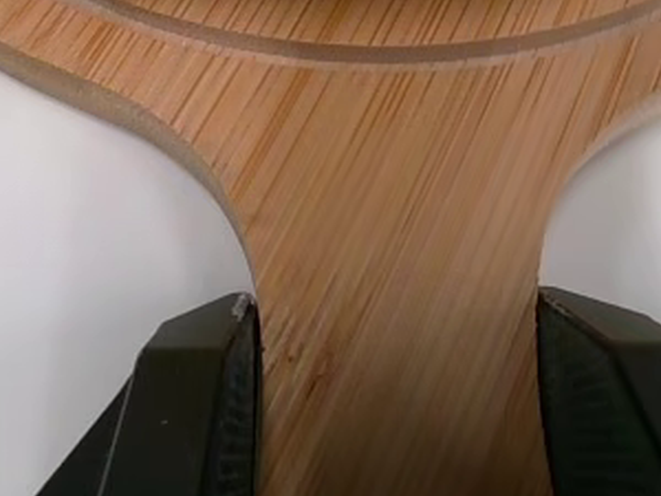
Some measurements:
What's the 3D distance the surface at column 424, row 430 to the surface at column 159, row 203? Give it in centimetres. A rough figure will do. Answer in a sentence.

Measured in 3D, the distance from the surface at column 424, row 430 to the surface at column 159, row 203 is 5 cm.

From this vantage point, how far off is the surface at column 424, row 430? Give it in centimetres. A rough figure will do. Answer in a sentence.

The surface at column 424, row 430 lies at roughly 9 cm from the camera.

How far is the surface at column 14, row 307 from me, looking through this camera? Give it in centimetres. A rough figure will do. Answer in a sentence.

The estimated depth of the surface at column 14, row 307 from the camera is 11 cm.

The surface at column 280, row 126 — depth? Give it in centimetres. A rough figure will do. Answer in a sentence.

The depth at the surface at column 280, row 126 is 10 cm.

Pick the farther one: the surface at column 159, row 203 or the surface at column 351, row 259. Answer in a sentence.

Looking at the surface at column 159, row 203 and the surface at column 351, row 259, the one further back is the surface at column 159, row 203.

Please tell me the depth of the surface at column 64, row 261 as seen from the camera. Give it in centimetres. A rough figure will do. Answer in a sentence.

The surface at column 64, row 261 is at a depth of 11 cm.

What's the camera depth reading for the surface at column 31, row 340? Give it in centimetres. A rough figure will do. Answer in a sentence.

In this image, the depth of the surface at column 31, row 340 is roughly 11 cm.

